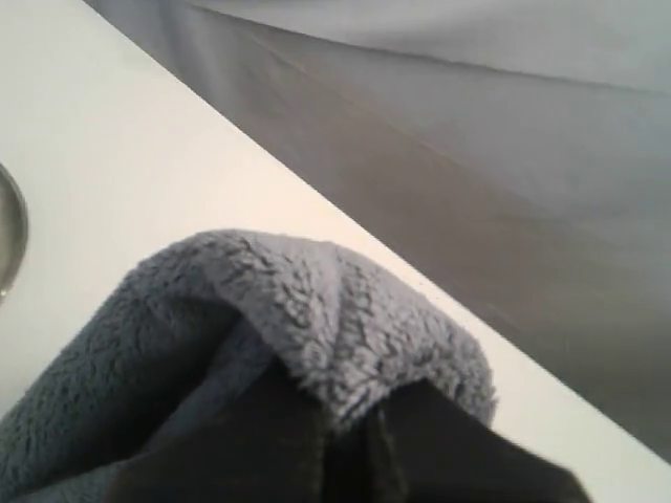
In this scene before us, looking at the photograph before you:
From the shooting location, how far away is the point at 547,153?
82.8 cm

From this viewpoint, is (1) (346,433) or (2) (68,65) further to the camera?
(2) (68,65)

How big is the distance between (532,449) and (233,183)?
1.101ft

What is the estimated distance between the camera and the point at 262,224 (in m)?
0.463

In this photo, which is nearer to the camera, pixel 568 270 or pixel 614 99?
pixel 614 99

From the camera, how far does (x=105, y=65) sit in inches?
21.07

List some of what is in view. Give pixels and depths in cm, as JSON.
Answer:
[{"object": "towel", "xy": [315, 326], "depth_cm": 8.5}]

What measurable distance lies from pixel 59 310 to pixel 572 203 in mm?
760

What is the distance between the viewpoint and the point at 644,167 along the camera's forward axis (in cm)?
76.2

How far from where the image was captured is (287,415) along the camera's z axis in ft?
0.238

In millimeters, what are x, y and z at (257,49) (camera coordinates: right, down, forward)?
(-151, -355, 1017)

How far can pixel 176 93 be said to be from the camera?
0.543m

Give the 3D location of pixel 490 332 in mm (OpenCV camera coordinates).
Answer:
(139, 91, 465)

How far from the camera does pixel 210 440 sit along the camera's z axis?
2.53 inches

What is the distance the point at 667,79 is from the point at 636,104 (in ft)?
0.157

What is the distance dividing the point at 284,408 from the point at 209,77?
44.05 inches

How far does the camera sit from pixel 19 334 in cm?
33.4
